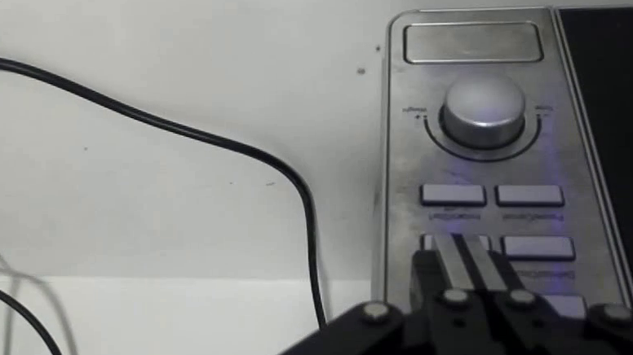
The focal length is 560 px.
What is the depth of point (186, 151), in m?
0.384
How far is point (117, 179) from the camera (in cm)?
41.6
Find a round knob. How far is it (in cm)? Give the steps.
Position in the image: (484, 107)
Endpoints: (442, 111), (524, 111)
Span in the image = 524 - 442 = 82 px
Physical span ≈ 3.0 cm
Distance from the camera = focal length * physical span / span in the image = 560 * 3.0 / 82 = 20.5 cm
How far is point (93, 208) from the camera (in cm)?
44.9
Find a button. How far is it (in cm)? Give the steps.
Position in the image: (440, 195)
Endpoints: (420, 194), (484, 195)
Span in the image = sqrt((484 - 420)^2 + (195 - 194)^2) = 64 px
Physical span ≈ 2.3 cm
Distance from the camera = focal length * physical span / span in the image = 560 * 2.3 / 64 = 20.1 cm
